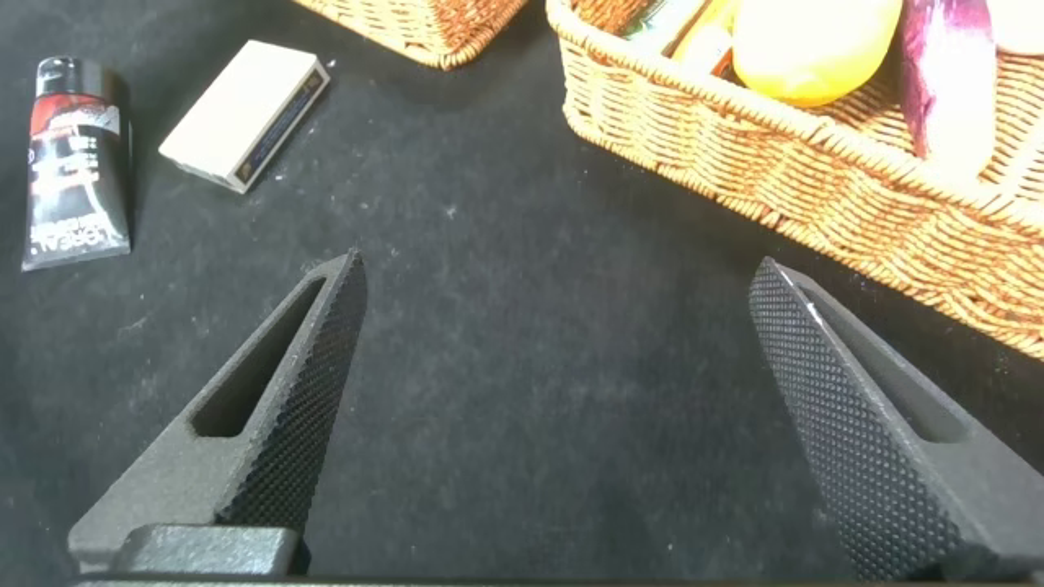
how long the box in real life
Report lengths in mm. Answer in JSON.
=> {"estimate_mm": 97}
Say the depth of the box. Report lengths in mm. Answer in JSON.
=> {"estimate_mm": 314}
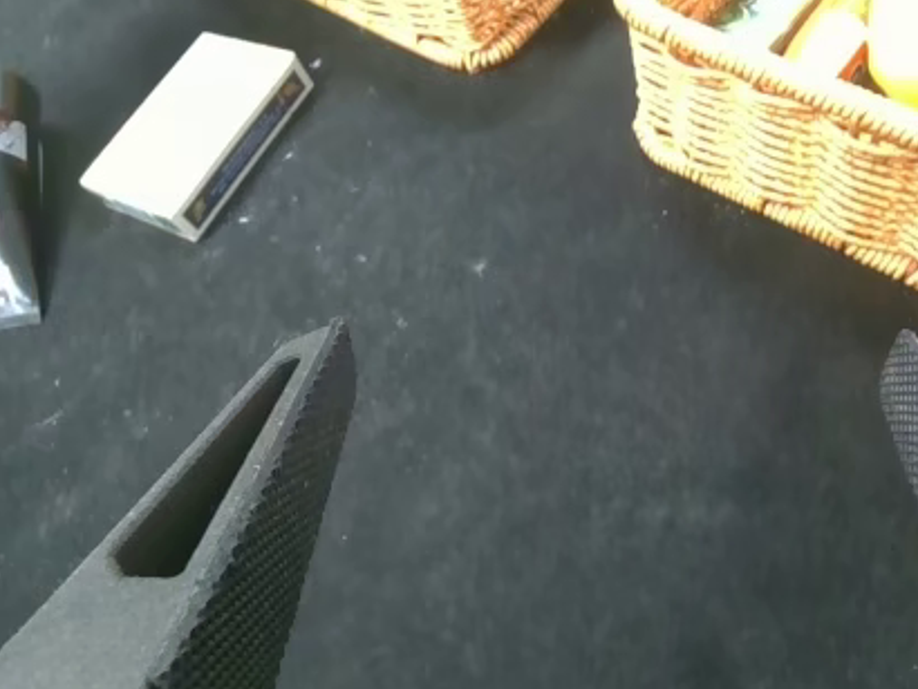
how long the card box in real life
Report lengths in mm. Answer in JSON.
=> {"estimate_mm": 97}
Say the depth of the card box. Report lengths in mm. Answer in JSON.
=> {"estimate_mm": 315}
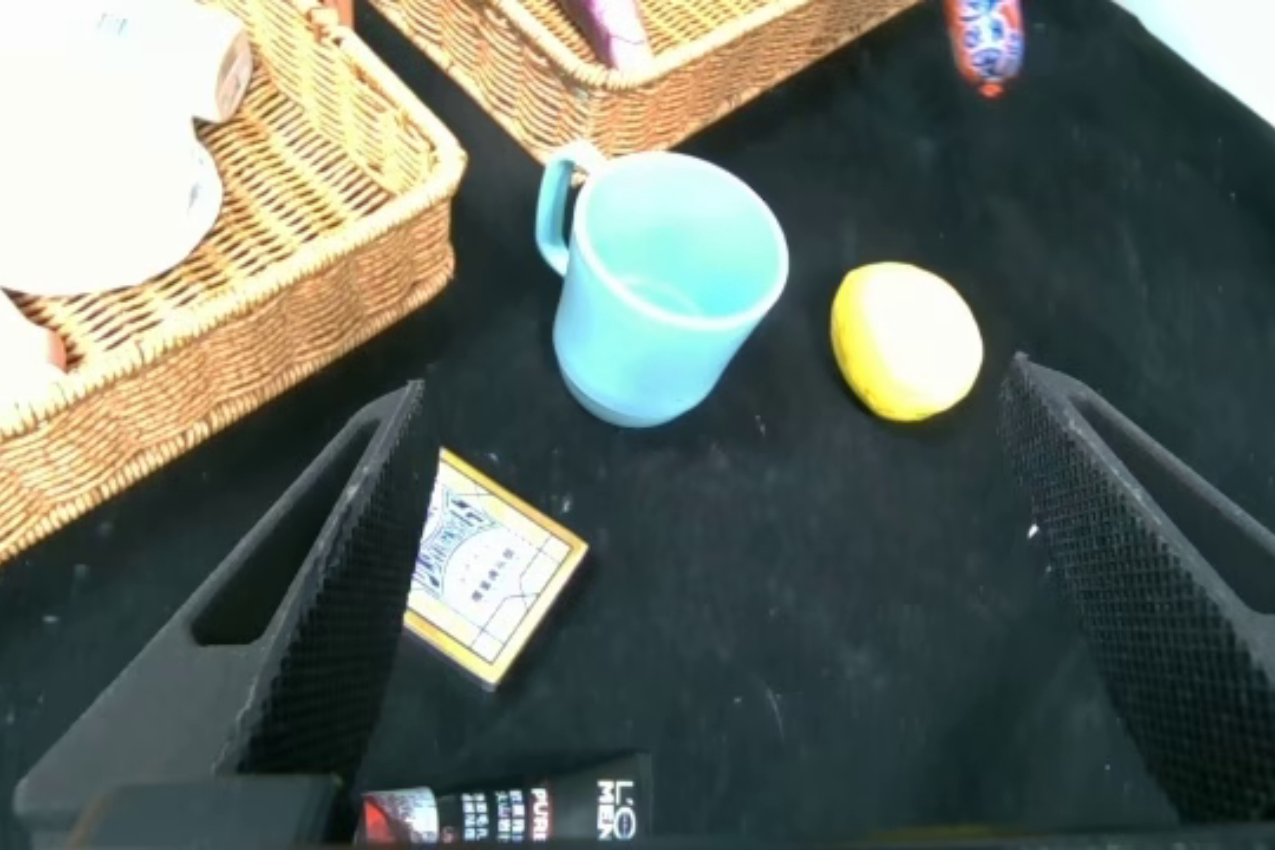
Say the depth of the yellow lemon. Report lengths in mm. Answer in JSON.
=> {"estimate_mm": 345}
